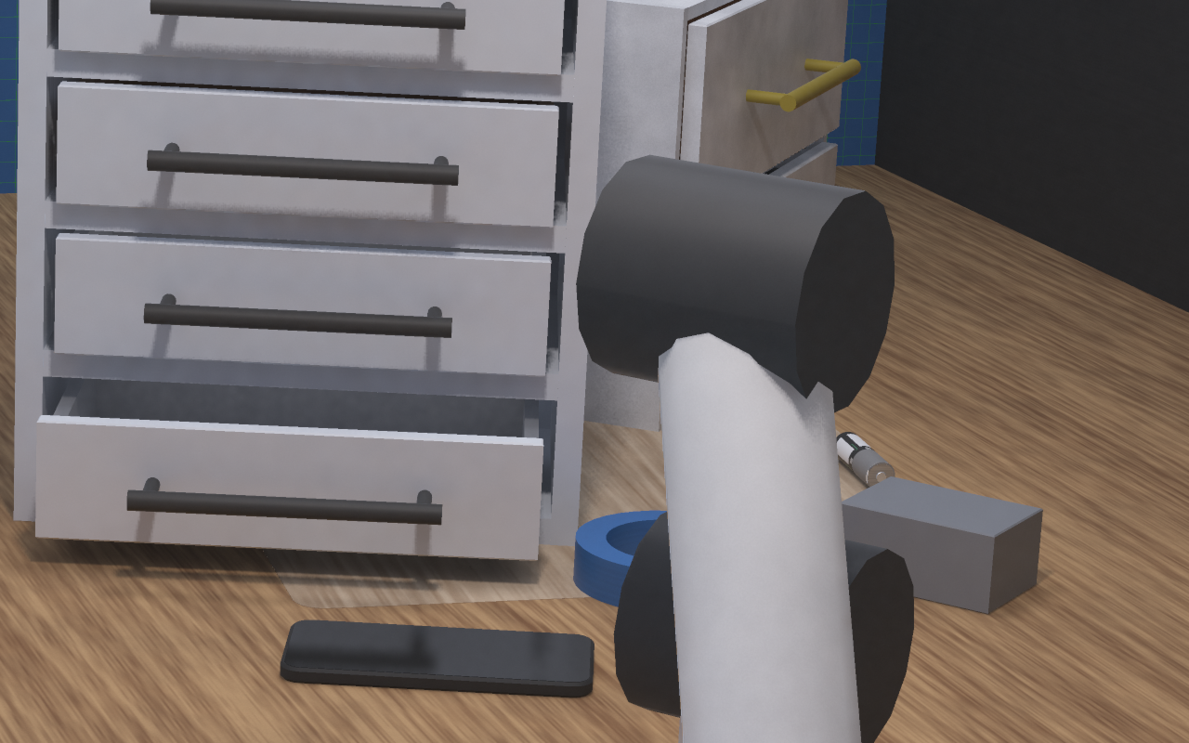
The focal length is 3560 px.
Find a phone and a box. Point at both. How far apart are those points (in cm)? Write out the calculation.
Phone: pixel (438, 658), depth ≈ 178.4 cm
Box: pixel (950, 540), depth ≈ 192.3 cm
Offset in the image plane ≈ 27.5 cm
Depth offset = 192.3 - 178.4 = 13.9 cm
Straight-line distance = √(offset in the image plane² + depth offset²) = √(27.5² + 13.9²) = 30.8 cm
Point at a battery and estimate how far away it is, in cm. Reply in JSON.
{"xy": [862, 459], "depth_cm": 214.1}
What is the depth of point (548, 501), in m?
2.026
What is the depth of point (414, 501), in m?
1.906
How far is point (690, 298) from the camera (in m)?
1.393
